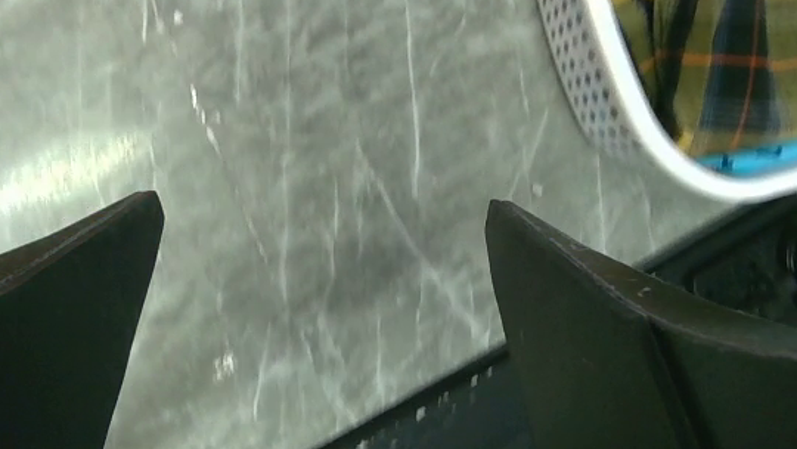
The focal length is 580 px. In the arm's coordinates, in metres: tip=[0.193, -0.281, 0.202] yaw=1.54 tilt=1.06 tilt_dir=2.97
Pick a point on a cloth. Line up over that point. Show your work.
Cloth: at (720, 18)
Where the gripper would land: (254, 222)
Error right in the picture ≈ 0.225 m
Error up in the picture ≈ 0.106 m
Picture right, in the arm's axes = (cos(yaw), sin(yaw)) = (cos(1.54), sin(1.54)) = (0.031, 1.000)
Picture up, in the arm's axes = (-sin(yaw), cos(yaw)) = (-1.000, 0.031)
Move = error right · picture right + error up · picture up = 0.225 · (0.031, 1.000) + 0.106 · (-1.000, 0.031) = (-0.099, 0.228) m
Goal = tip + move = (0.193, -0.281) + (-0.099, 0.228) = (0.094, -0.053) m
Distance to move = √((-0.099)² + 0.228²) = 0.249 m
Already lined up (within 0.02 m)? 0.249 ≥ 0.02, so no
